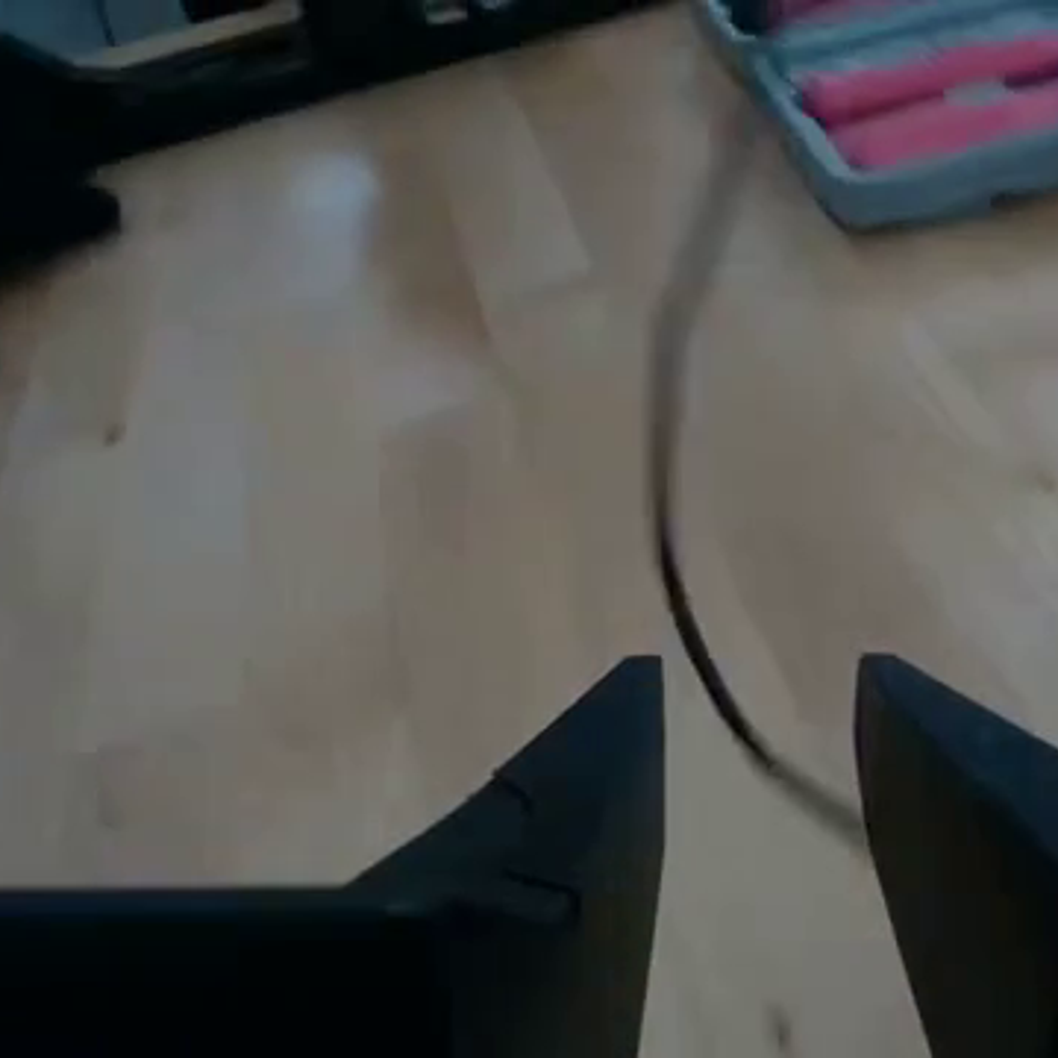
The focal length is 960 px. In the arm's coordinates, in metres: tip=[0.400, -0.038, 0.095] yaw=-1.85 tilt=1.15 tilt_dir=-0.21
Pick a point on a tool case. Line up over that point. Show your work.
Tool case: pixel (950, 104)
Going straight down, the gripper lands at: (805, 997)
Offset right in the picture ≈ 0.083 m
Offset up in the picture ≈ 0.293 m
Picture right, in the arm's axes = (cos(yaw), sin(yaw)) = (cos(-1.85), sin(-1.85)) = (-0.276, -0.961)
Picture up, in the arm's axes = (-sin(yaw), cos(yaw)) = (0.961, -0.276)
Move = offset right × picture right + offset up × picture up = 0.083 × (-0.276, -0.961) + 0.293 × (0.961, -0.276) = (0.259, -0.161) m
Goal = tip + move = (0.400, -0.038) + (0.259, -0.161) = (0.659, -0.199) m
Length of the move = √(0.259² + (-0.161)²) = 0.305 m
Lined up before moving (within 0.02 m)? 0.305 ≥ 0.02, so no
